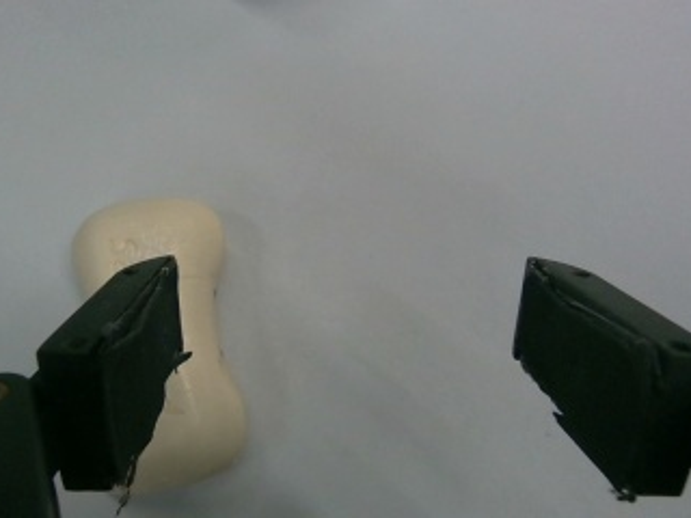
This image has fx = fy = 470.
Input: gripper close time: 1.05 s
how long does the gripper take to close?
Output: 1.05 s
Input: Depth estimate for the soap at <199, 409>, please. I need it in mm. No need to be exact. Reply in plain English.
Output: The camera is separated from the soap at <199, 409> by 134 mm.
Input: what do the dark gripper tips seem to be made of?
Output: black rubber or soft plastic
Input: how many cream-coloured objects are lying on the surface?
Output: there's just one.
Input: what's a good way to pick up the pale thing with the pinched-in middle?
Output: grip it gently around the narrow part
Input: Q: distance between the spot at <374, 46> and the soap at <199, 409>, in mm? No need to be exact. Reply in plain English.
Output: From the spot at <374, 46> to the soap at <199, 409> it is 175 mm.
